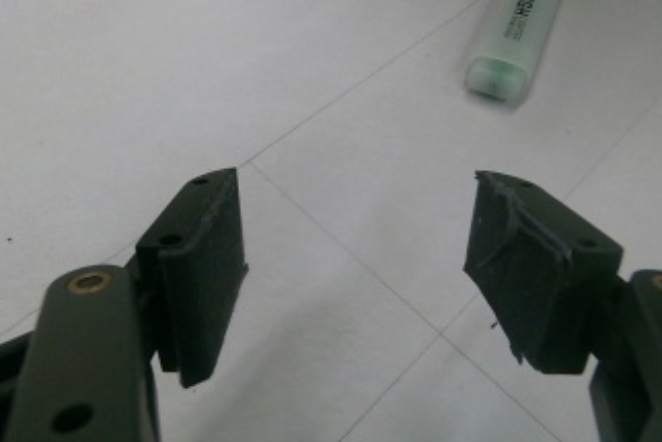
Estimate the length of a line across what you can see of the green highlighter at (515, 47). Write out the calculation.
Actual size ~ 2.7 cm
Opposite edges: (476, 33), (540, 56)
Size in pixels = sqrt((540 - 476)**2 + (56 - 33)**2) = 68 px
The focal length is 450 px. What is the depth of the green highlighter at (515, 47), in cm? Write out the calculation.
Depth = focal length * actual size / size in pixels = 450 * 2.7 / 68 = 17.9 cm
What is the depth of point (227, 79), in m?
0.19
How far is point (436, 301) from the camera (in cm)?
14.0
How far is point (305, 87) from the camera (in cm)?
18.6
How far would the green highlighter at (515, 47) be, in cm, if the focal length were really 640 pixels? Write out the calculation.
Depth = focal length * actual size / size in pixels = 640 * 2.7 / 68 = 25.4 cm
